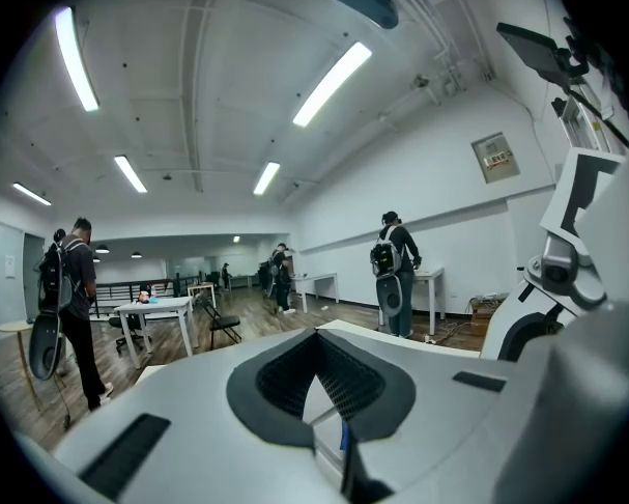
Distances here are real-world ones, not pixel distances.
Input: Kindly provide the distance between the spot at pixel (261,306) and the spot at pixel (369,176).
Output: Roughly 4.18m.
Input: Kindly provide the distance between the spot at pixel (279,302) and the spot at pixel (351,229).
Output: Roughly 2.30m.
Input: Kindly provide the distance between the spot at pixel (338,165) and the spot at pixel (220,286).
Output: Roughly 5.66m.
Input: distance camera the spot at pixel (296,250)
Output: Roughly 5.30m.
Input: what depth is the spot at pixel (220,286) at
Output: Roughly 5.34m.
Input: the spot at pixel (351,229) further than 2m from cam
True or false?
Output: True.
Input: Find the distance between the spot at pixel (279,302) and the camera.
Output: Roughly 3.47m.
